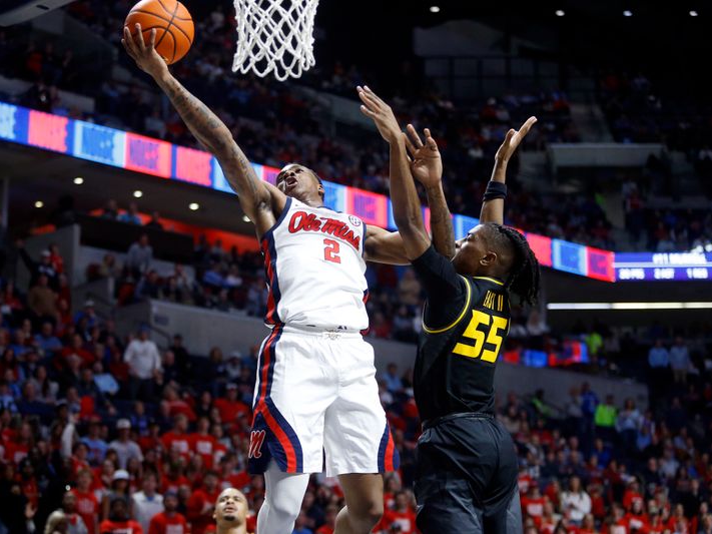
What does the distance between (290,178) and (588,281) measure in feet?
68.9

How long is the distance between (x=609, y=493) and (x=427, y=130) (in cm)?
1304

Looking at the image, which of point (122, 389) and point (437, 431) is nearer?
point (437, 431)

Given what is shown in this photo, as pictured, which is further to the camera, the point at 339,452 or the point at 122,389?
the point at 122,389

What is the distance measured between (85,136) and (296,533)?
861 centimetres

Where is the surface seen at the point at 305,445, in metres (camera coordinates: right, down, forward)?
(-0.21, 0.76, 4.91)

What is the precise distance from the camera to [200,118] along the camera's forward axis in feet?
16.7

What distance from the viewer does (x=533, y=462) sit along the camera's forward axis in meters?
17.7

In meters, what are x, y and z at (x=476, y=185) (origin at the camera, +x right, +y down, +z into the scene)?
(2.66, -1.80, 25.39)

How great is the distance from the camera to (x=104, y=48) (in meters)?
22.3

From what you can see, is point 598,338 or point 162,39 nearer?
point 162,39

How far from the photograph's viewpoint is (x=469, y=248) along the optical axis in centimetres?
494

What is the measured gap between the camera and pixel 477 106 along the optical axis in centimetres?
3047

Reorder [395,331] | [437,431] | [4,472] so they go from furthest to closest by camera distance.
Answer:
[395,331] > [4,472] > [437,431]

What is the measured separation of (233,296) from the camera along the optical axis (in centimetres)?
1999

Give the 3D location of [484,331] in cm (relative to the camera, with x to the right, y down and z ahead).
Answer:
(54, 27, 479)

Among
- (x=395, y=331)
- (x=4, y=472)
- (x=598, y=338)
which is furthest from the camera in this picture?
(x=598, y=338)

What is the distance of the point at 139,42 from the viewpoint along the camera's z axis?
4968 mm

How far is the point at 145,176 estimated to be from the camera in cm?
1987

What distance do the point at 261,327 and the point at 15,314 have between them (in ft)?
17.1

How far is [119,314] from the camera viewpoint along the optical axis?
1859 cm

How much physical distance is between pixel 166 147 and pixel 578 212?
11.5m

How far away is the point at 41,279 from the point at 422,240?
1265cm
